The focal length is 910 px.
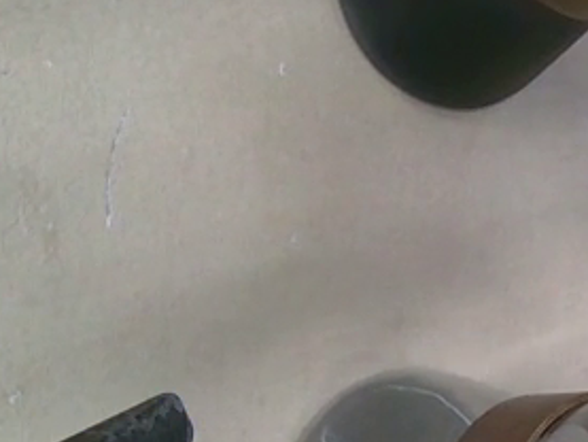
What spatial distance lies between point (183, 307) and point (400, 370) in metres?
0.07

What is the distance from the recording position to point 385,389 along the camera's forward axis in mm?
307

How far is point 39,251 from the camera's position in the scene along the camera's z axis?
0.27 meters

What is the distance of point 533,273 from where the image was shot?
341mm

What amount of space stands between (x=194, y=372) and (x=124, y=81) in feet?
0.29

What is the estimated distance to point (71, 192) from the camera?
280 millimetres

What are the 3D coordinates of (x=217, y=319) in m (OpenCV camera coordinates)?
(-0.021, 0.030, 0.290)

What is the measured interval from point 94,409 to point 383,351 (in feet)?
0.30

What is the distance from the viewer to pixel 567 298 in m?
0.34

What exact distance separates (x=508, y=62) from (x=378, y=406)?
0.12 metres

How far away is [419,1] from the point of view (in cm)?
29.6

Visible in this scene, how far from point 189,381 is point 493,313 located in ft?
0.37

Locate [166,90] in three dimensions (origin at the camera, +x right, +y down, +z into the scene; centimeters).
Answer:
(-3.6, -3.9, 29.7)

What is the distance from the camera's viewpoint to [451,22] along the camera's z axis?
292 millimetres

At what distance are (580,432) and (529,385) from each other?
0.14m

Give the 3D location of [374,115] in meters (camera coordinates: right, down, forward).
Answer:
(0.029, -0.037, 0.325)

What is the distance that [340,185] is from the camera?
1.030 ft

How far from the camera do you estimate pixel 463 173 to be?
336 millimetres
